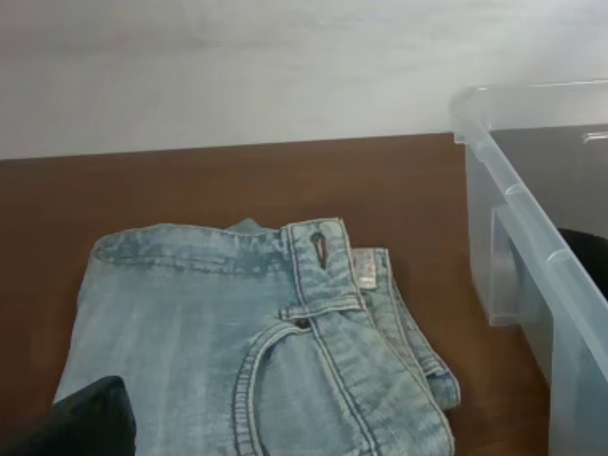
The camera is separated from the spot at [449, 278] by 0.385 m.
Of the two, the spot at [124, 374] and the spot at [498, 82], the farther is the spot at [498, 82].
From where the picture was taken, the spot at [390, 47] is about 0.561 m away.
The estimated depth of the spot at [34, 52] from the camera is 0.595 m.
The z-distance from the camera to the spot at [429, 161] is 0.553 m.
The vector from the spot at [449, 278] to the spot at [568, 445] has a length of 0.180 m.
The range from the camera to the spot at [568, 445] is 0.215 m.
